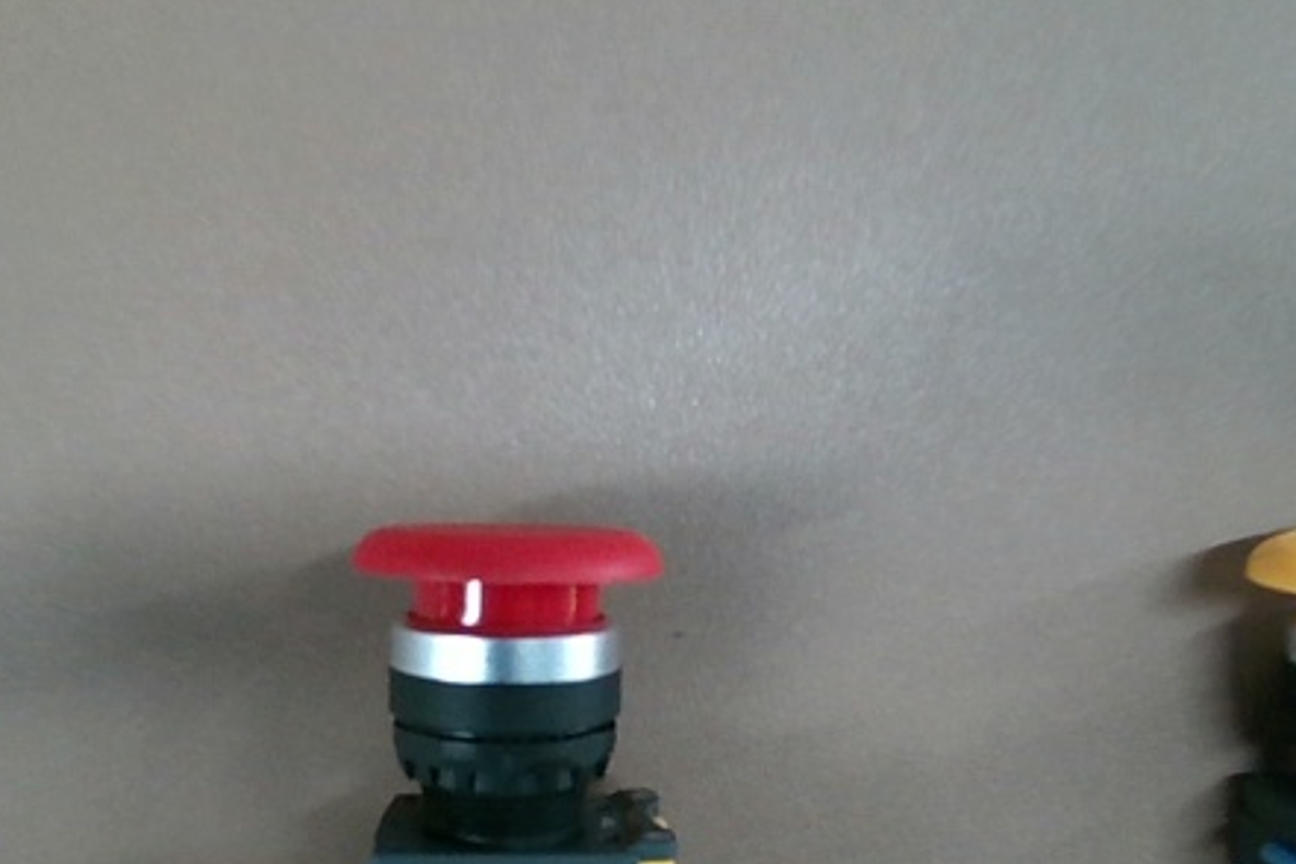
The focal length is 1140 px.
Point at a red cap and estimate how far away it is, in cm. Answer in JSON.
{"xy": [489, 577], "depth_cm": 13.5}
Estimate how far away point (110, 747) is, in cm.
16.8
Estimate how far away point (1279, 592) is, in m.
0.17
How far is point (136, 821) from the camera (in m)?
0.17
